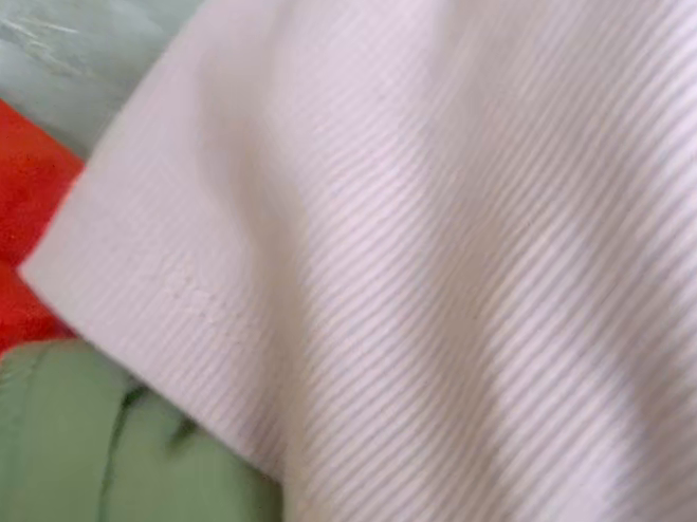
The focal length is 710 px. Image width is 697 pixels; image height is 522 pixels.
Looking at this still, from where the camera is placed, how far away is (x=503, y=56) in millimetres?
86

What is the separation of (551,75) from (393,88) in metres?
0.022

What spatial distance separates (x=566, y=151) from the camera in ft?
0.243

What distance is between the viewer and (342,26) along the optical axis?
0.102 meters

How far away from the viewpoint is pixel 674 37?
0.072 meters

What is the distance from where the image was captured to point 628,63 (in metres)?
0.073

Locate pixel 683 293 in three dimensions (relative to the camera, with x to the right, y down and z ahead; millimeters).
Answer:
(30, 3, 63)

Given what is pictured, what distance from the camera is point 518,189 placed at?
0.250 ft

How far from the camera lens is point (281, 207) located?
0.310 ft

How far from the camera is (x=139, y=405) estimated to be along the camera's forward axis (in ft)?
0.325

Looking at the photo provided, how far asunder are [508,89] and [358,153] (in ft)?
0.065

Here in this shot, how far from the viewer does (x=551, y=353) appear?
67 millimetres

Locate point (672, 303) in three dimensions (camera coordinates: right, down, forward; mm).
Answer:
(29, 4, 63)

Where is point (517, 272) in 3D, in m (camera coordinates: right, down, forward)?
(0.017, 0.001, 0.072)
